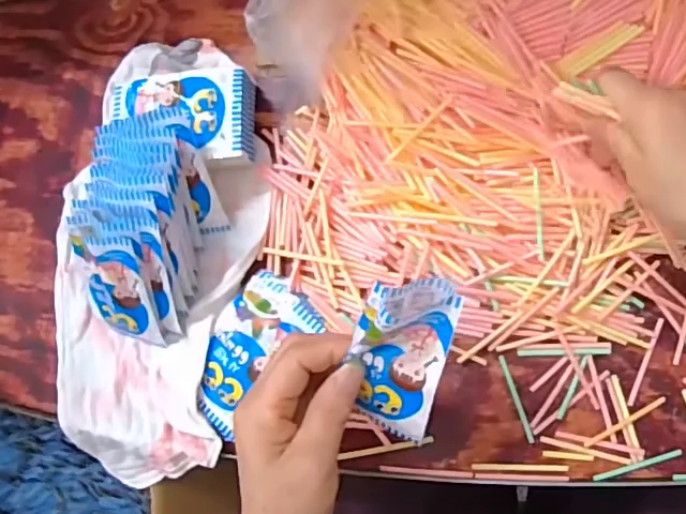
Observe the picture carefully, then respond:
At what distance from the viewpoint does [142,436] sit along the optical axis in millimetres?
466

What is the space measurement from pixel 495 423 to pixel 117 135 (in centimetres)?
32.3

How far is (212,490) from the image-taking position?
46.7cm

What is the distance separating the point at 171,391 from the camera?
46.3 centimetres

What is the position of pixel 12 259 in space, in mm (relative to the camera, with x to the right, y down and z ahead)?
(-293, 6, 533)

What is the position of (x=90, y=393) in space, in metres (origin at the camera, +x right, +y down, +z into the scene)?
(-0.197, 0.106, 0.481)

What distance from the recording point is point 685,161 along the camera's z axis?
29.8 cm

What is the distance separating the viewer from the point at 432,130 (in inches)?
16.92

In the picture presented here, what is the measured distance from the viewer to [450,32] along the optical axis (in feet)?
1.37

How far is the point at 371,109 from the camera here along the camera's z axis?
0.44 m

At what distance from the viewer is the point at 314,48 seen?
16.91 inches

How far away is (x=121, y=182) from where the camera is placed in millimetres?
427

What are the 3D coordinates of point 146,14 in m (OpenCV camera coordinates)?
(-0.183, -0.213, 0.553)
